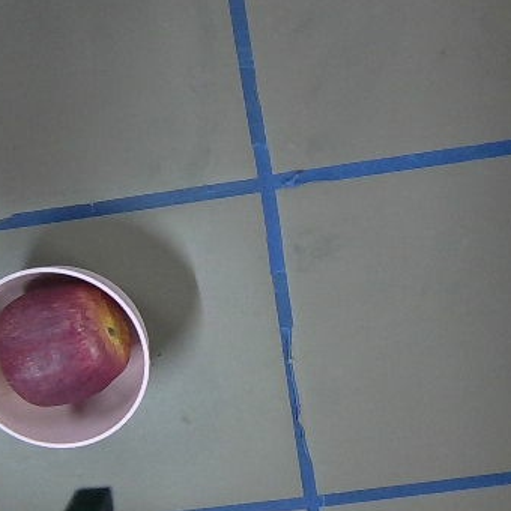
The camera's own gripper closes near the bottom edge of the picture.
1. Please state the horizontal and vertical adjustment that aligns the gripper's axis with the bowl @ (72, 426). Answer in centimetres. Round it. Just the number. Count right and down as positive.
-15, 9
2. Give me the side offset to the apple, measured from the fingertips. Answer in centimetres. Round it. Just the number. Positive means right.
-14
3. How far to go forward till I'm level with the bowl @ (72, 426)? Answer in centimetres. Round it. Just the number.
30
